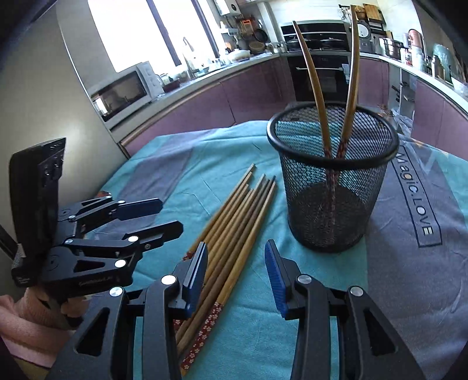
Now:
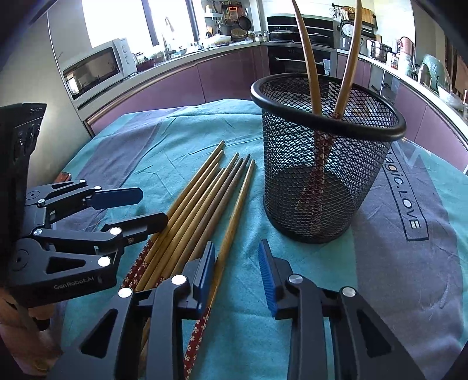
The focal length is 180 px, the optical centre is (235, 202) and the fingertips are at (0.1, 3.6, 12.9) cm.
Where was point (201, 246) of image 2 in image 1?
[233, 257]
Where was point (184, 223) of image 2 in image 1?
[220, 237]
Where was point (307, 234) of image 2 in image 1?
[323, 245]
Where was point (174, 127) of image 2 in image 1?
[207, 151]
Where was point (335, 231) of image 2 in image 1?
[349, 242]
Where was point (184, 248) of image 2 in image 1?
[219, 256]
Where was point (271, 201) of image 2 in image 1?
[293, 218]
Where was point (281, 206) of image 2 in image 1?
[301, 222]
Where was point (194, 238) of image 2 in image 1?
[228, 249]
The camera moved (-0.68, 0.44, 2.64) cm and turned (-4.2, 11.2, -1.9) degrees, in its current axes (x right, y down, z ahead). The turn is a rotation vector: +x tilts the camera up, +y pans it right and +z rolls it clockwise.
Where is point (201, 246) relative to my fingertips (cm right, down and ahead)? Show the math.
In image 1: (233, 257)
Lens distortion: small
Without the rotation = (233, 257) rotated by (4.2, -11.2, 1.9) degrees = (196, 243)
Disparity in x = 196 − 201 = -5 px, too small to triangulate
Depth by eye ≈ 12.7 cm
Right of the camera = (x − centre x) × depth / focal length = (201 − 235) × 12.7 / 180 = -2.4 cm
Down from the camera = (y − centre y) × depth / focal length = (246 − 202) × 12.7 / 180 = 3.1 cm
Offset = (right, down, depth) − fingertips = (-2.4, 3.1, 12.7) − (0.1, 3.6, 12.9) = (-2.5, -0.5, -0.2) cm
Between the fingers? maybe
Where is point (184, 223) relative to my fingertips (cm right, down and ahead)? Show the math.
In image 1: (220, 237)
Lens distortion: small
Without the rotation = (220, 237) rotated by (4.2, -11.2, 1.9) degrees = (183, 223)
Disparity in x = 183 − 184 = -1 px, too small to triangulate
Depth by eye ≈ 14.0 cm
Right of the camera = (x − centre x) × depth / focal length = (184 − 235) × 14.0 / 180 = -4.0 cm
Down from the camera = (y − centre y) × depth / focal length = (223 − 202) × 14.0 / 180 = 1.6 cm
Offset = (right, down, depth) − fingertips = (-4.0, 1.6, 14.0) − (0.1, 3.6, 12.9) = (-4.1, -2.0, 1.1) cm
Between the fingers? no
